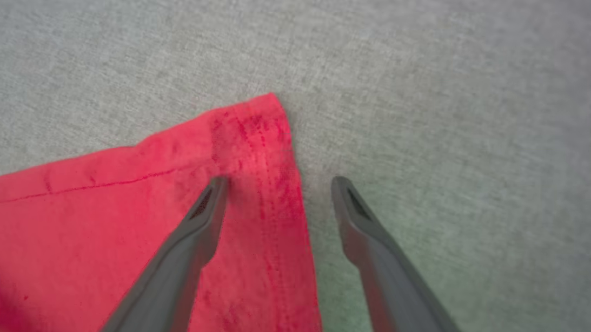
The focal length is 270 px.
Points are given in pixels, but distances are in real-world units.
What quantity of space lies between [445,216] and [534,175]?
0.039 metres

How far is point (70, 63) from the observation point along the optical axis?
0.374ft

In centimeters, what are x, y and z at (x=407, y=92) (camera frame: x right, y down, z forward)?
(4.5, -2.9, 10.9)

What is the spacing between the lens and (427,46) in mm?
110

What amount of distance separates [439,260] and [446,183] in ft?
0.098

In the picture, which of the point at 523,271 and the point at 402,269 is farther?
the point at 523,271

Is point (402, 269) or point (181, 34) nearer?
point (402, 269)

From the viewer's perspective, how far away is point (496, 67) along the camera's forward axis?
0.109 m

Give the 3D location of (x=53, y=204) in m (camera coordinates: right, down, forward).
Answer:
(-0.109, 0.017, 0.109)

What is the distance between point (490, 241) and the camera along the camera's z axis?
0.342 ft

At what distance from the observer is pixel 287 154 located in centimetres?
10.5

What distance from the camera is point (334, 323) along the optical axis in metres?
0.104

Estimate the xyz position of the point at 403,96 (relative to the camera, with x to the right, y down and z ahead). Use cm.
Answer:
(4.3, -2.8, 10.9)

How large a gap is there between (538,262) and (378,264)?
0.081 metres

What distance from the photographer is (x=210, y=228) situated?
0.080m

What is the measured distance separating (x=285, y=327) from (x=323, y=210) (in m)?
0.049

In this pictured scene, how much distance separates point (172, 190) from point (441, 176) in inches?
4.24

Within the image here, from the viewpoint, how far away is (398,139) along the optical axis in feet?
0.352

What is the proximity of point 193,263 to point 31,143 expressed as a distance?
0.112 meters

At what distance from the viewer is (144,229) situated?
10.6 cm
